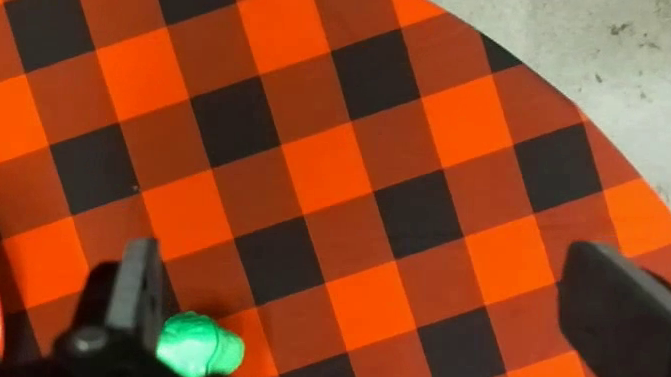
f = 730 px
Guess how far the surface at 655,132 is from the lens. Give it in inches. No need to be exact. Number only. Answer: 48
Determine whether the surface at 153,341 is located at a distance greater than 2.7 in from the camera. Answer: Yep.
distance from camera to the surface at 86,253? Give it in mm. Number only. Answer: 387
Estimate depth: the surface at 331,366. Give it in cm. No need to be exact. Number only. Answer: 41
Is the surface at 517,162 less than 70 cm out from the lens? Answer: Yep.
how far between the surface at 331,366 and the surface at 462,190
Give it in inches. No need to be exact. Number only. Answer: 5
